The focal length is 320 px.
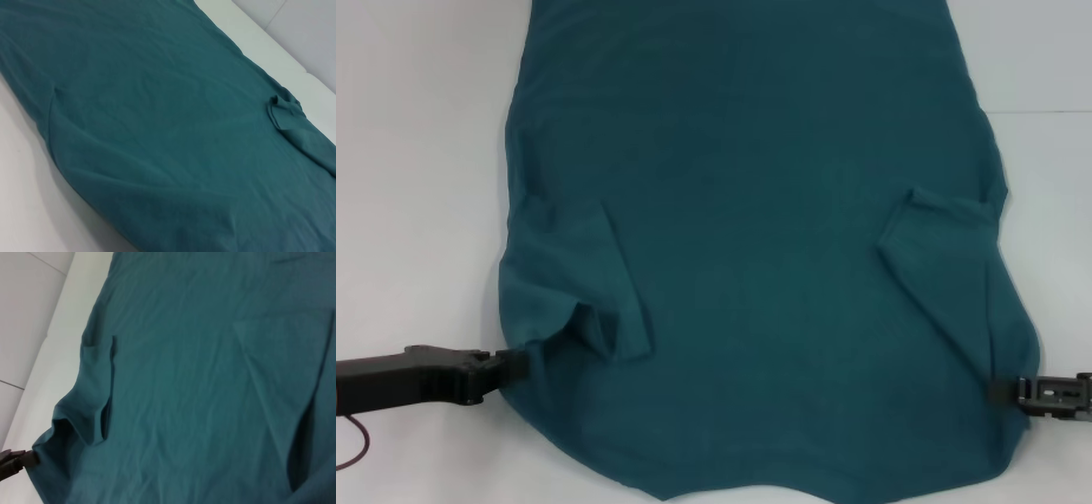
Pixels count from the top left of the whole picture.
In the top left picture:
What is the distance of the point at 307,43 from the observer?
88.4 cm

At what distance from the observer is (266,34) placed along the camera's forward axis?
0.947m

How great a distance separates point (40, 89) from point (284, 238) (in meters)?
0.264

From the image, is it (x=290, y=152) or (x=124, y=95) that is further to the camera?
(x=290, y=152)

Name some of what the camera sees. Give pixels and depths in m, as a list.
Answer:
- shirt (158, 132): 0.325 m

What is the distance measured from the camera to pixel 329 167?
0.460 metres

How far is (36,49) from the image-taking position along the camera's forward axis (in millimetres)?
329

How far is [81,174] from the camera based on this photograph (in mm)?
233

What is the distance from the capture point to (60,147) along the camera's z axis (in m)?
0.245

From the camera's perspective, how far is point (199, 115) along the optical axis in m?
0.394

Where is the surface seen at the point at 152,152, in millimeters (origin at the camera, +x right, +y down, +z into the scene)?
(-11, 22, 296)

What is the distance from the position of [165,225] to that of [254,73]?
440 mm

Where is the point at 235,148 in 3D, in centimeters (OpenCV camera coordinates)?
(8.4, 2.4, 38.0)

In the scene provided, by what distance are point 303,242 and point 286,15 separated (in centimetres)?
77.2

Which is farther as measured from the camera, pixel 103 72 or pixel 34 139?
pixel 103 72

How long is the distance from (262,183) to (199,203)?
10.7cm

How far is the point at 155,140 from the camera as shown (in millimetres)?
312

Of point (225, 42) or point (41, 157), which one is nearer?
point (41, 157)
